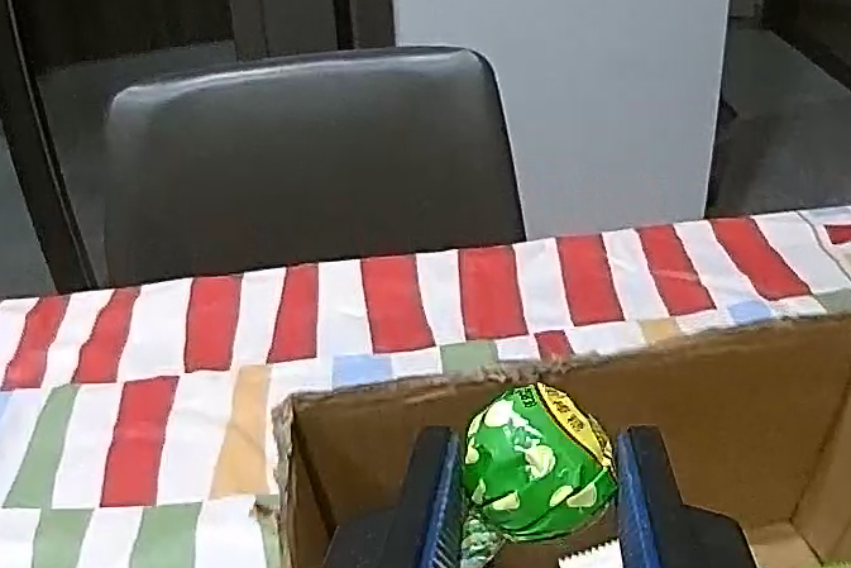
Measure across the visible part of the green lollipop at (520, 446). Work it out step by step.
Physical size: about 2.5 cm
Edges: (504, 392), (549, 540)
Size in pixels = sqrt((549 - 504)^2 + (540 - 392)^2) = 155 px
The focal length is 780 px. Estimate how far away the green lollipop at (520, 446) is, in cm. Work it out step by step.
Distance from the camera = focal length * physical size / size in pixels = 780 * 2.5 / 155 = 12.6 cm
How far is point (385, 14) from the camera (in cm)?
124.7
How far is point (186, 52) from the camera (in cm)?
300.5
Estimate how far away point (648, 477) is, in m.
0.106
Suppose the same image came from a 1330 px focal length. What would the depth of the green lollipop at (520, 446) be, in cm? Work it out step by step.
Distance from the camera = focal length * physical size / size in pixels = 1330 * 2.5 / 155 = 21.5 cm
